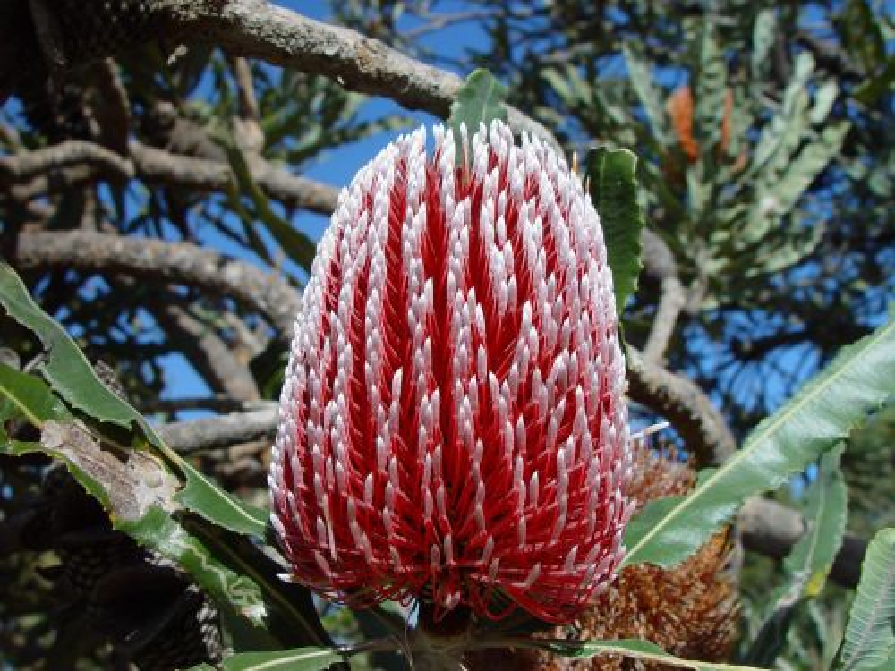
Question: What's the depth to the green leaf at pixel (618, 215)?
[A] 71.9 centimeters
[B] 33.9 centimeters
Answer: B

